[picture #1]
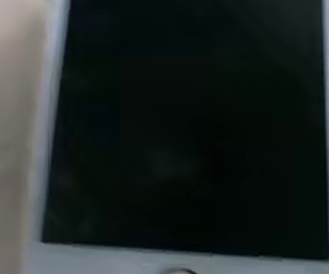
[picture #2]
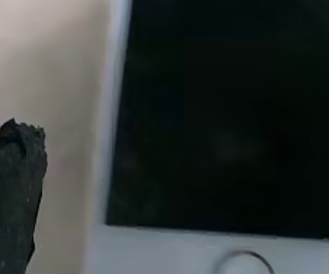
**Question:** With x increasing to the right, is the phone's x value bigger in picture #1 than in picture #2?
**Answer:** no

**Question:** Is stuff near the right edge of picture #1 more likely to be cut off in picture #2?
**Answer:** yes

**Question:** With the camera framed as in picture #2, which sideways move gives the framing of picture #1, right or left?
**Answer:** right

